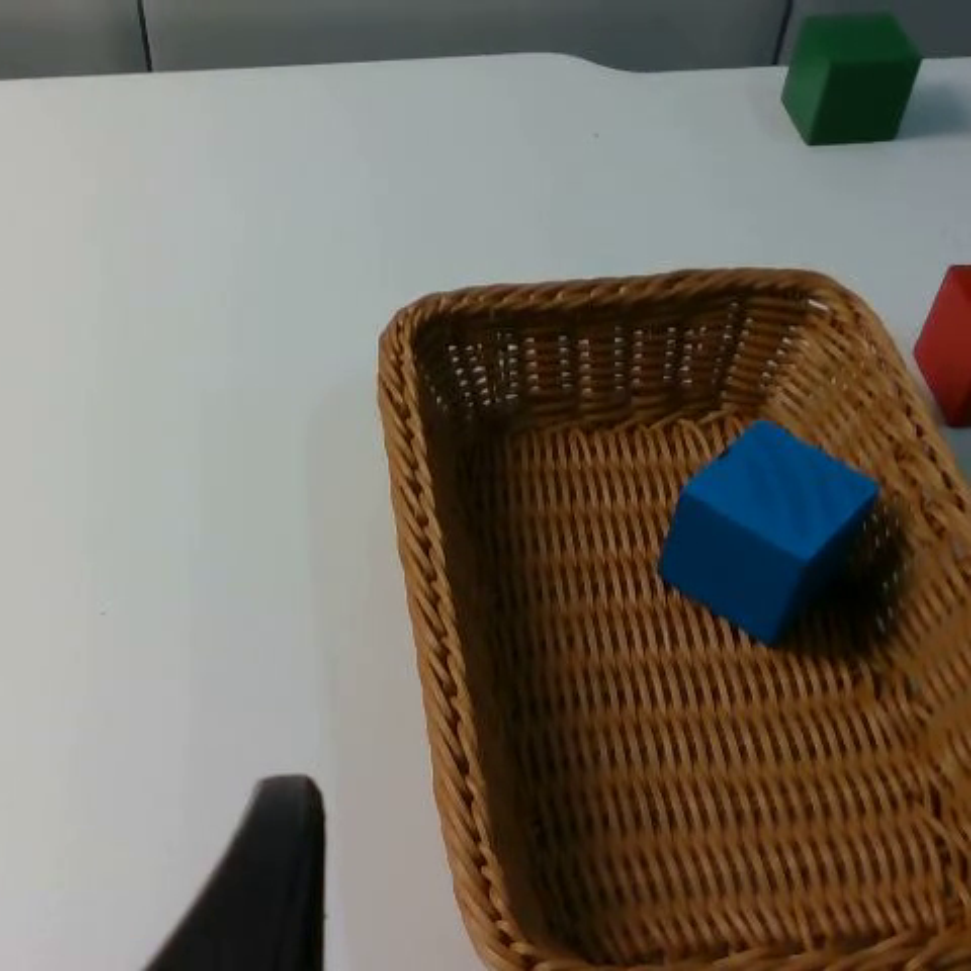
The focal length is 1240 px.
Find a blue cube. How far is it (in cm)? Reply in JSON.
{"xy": [771, 531], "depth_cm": 42.7}
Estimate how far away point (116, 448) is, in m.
0.558
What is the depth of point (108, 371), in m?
0.594
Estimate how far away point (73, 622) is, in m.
0.495
